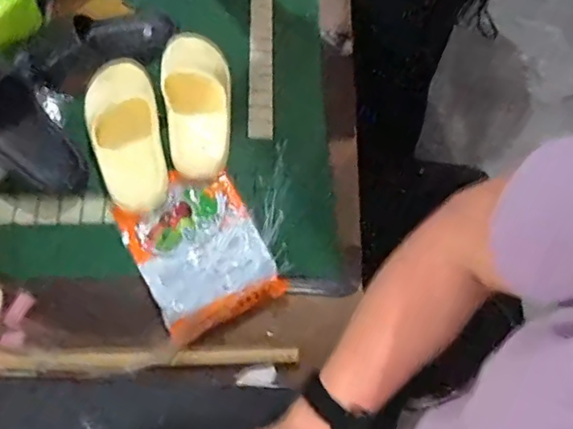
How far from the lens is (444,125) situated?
71.63 inches

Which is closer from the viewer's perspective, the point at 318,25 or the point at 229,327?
the point at 229,327

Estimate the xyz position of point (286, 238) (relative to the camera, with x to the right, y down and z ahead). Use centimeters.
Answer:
(0.1, 3.4, 76.6)

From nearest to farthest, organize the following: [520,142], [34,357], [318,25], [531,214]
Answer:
[531,214] < [34,357] < [318,25] < [520,142]

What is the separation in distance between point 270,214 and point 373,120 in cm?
44.0

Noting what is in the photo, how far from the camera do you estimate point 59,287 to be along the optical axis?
75.6 centimetres

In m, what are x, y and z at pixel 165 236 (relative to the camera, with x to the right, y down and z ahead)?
(-0.171, 0.031, 0.768)

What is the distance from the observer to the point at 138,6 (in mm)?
994

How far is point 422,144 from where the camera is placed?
1.82 metres

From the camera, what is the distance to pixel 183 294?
2.383ft

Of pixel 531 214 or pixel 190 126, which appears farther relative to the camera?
pixel 190 126

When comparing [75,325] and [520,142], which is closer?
[75,325]

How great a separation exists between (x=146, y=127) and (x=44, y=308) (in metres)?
0.30

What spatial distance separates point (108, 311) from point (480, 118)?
147.4 cm

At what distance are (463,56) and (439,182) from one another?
3.133 ft

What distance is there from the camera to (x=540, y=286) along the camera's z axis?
336 millimetres

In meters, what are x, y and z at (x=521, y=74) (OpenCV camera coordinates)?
(0.825, -0.492, 1.871)

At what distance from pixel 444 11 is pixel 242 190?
0.57m

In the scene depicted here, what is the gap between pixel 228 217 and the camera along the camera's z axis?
787 millimetres

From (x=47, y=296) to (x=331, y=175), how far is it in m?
0.44

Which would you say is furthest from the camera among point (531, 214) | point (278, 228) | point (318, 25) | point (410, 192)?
point (410, 192)

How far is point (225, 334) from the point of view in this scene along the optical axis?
0.70 m

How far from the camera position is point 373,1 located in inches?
41.38
